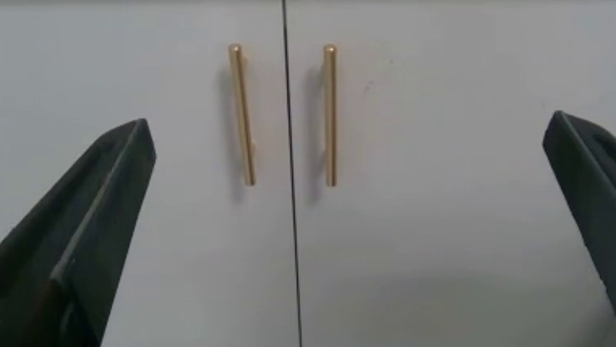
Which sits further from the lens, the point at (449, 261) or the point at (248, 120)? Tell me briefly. Probably the point at (449, 261).
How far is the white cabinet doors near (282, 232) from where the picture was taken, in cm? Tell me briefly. Approximately 56.2cm.
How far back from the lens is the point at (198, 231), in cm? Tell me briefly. About 55.8cm.
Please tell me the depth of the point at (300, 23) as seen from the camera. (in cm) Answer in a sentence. The point at (300, 23) sits about 41.7cm away.
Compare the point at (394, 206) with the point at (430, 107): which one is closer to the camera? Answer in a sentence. The closer one is the point at (430, 107).
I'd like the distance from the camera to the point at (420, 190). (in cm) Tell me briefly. 52.6cm from the camera.
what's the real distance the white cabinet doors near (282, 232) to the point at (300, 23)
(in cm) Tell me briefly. Approximately 23.2cm.
